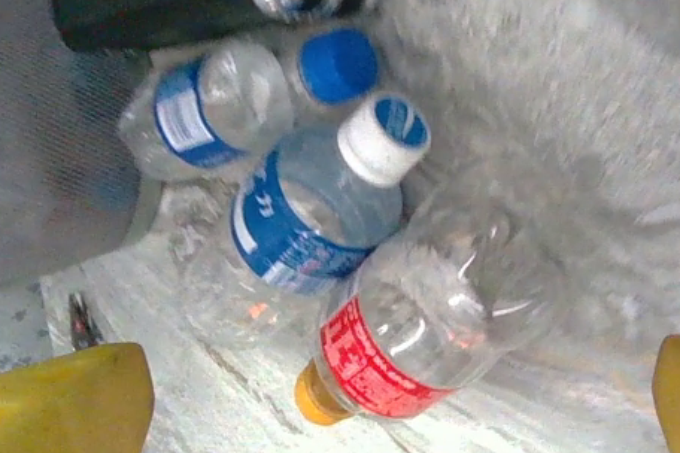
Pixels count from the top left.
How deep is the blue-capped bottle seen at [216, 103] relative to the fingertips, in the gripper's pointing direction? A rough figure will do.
Around 18 centimetres

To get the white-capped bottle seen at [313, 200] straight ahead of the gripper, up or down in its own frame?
Down

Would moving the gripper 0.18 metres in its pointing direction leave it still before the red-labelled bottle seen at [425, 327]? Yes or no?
No

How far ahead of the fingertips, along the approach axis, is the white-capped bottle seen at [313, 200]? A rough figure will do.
Around 12 centimetres

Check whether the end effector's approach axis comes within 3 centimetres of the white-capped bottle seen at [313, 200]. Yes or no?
No

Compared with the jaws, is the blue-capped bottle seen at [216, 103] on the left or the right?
Left

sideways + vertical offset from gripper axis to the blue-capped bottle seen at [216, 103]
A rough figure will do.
8 centimetres left, 2 centimetres down

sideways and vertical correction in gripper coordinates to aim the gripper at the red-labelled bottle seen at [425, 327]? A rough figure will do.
1 centimetre to the right; 7 centimetres down

